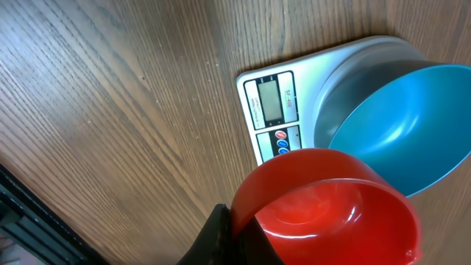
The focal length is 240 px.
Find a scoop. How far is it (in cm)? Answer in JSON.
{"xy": [331, 206], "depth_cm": 10.8}
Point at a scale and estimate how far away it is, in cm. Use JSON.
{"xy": [276, 104], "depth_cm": 28.0}
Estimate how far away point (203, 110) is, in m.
0.291
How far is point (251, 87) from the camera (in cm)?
26.7
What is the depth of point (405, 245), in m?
0.097
